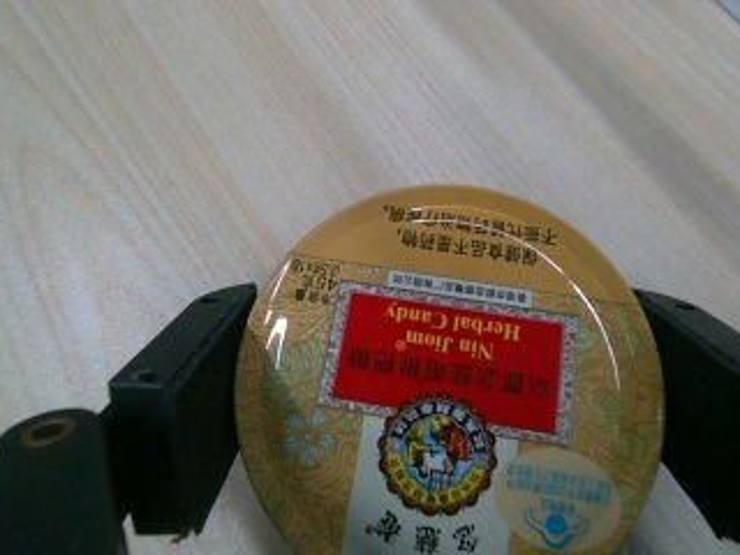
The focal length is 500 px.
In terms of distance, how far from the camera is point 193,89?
4.92 inches

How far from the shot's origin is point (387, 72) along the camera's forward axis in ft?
0.41

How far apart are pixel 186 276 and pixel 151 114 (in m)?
0.04

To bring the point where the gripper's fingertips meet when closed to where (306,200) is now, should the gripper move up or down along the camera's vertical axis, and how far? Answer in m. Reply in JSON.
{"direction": "up", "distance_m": 0.024}

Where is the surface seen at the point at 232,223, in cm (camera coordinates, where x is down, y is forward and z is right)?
(-1.2, 11.5, -3.1)

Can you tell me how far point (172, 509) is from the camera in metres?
0.07

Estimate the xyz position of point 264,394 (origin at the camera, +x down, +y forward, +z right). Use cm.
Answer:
(1.7, 7.2, -1.5)

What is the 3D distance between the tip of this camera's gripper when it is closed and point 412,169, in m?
0.03

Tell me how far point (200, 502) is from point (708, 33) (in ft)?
0.51

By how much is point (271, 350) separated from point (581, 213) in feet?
0.26

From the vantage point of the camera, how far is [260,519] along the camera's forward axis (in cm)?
9.8

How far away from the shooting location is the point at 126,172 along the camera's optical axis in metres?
0.12

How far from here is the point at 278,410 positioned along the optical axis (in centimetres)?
7.1

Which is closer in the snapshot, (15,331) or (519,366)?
(519,366)

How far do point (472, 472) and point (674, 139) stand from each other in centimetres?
9.3

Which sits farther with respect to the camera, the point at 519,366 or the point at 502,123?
the point at 502,123

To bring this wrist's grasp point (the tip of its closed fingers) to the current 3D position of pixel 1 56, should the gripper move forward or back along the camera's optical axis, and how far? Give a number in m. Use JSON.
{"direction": "forward", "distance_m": 0.018}

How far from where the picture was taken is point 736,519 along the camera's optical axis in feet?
0.21

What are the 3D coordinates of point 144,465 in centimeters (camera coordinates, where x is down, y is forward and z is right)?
(2.4, 6.4, -2.8)

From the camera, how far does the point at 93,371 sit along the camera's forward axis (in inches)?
4.24

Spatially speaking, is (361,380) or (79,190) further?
(79,190)

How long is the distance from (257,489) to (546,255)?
0.06 meters

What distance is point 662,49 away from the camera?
123mm

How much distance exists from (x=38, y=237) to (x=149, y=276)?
2.8cm

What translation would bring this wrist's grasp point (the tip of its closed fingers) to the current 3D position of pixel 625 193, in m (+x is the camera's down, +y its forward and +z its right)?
(-0.026, 0.001, 0.046)
